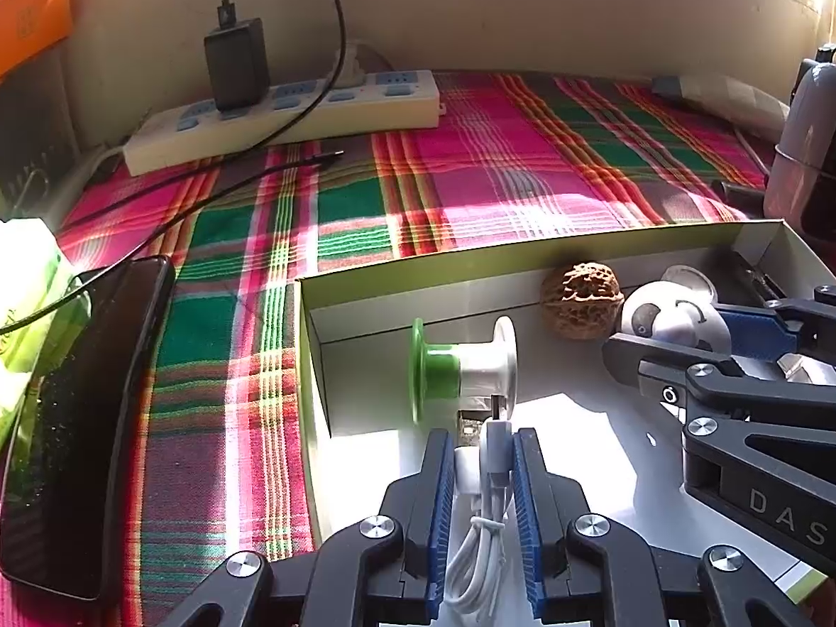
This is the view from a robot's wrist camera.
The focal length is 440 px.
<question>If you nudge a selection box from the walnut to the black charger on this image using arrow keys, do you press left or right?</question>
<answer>left</answer>
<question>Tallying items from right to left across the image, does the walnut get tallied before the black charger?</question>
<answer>yes</answer>
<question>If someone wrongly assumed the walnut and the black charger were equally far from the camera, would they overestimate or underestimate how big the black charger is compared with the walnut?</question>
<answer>underestimate</answer>
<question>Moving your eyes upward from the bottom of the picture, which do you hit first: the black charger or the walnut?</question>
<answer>the walnut</answer>
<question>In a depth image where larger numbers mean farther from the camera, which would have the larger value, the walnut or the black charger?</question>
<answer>the black charger</answer>
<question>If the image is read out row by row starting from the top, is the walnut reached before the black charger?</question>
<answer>no</answer>
